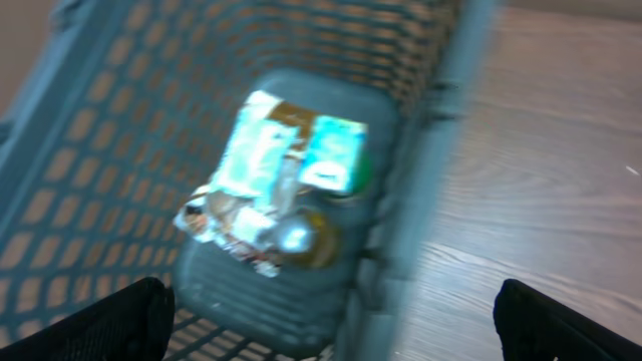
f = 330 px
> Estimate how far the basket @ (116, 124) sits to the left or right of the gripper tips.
Left: 0.190 metres.
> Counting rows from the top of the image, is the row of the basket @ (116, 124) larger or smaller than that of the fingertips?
Smaller.
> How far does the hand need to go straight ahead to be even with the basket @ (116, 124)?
0.220 metres.
